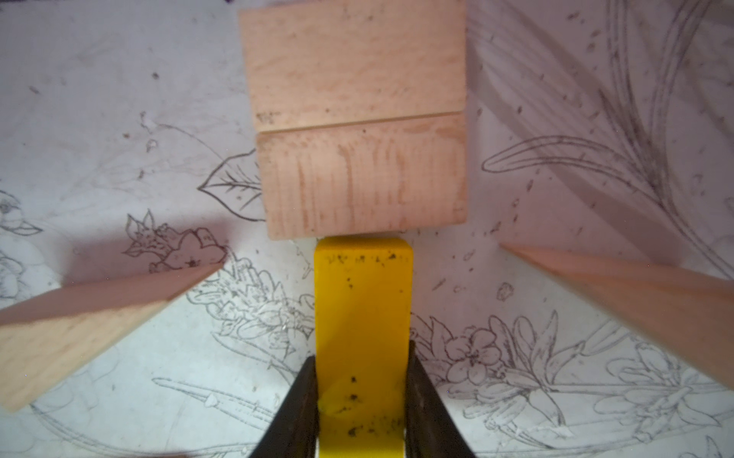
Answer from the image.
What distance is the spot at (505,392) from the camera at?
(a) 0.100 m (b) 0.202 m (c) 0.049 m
a
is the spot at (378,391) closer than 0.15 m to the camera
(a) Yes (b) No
a
